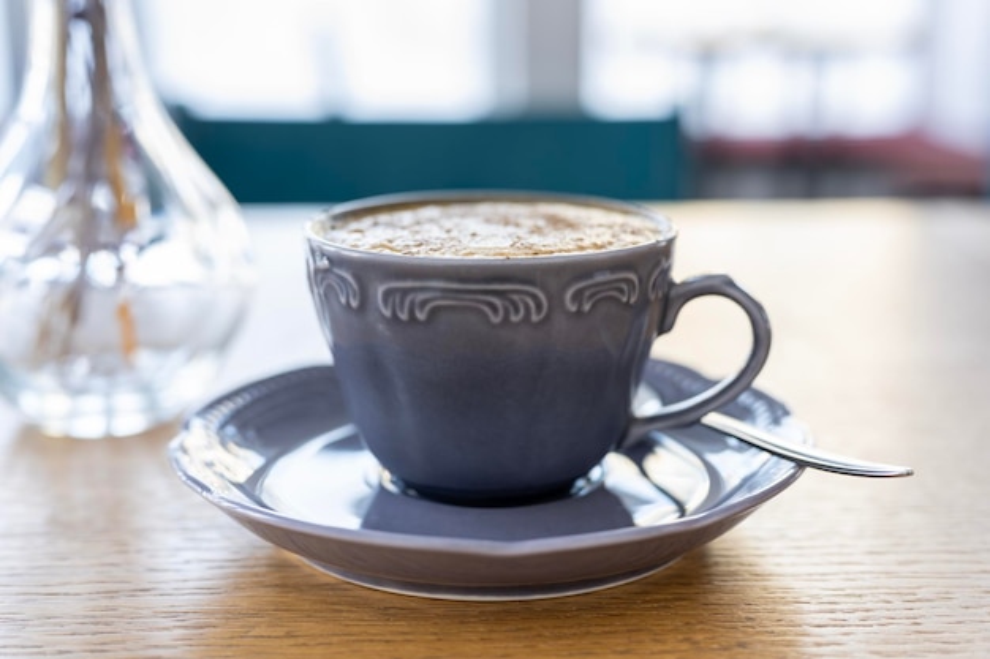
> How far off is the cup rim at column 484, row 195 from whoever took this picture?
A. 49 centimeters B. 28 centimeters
A
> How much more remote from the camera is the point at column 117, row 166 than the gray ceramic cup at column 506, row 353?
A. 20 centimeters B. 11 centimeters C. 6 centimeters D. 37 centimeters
B
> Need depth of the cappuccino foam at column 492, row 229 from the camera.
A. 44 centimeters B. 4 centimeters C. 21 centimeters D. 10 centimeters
A
